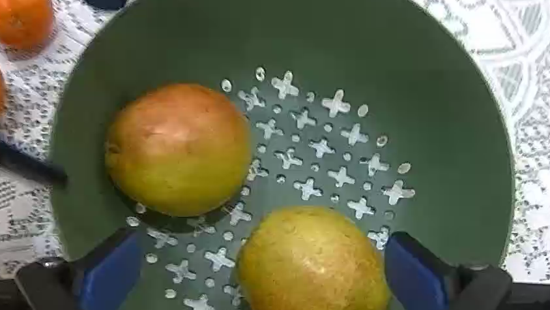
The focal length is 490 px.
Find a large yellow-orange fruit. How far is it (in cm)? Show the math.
Pixel: (179, 144)
Endpoints: (105, 150), (250, 150)
Size in pixels = 250 - 105 = 145 px
Actual size ≈ 6.7 cm
Distance from the camera = focal length · actual size / size in pixels = 490 · 6.7 / 145 = 22.6 cm
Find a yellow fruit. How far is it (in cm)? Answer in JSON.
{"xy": [309, 271], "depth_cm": 18.8}
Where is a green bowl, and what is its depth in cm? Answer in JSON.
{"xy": [375, 117], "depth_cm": 27.8}
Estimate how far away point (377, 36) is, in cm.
24.9
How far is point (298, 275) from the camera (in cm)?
18.9
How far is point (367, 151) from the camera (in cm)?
27.8
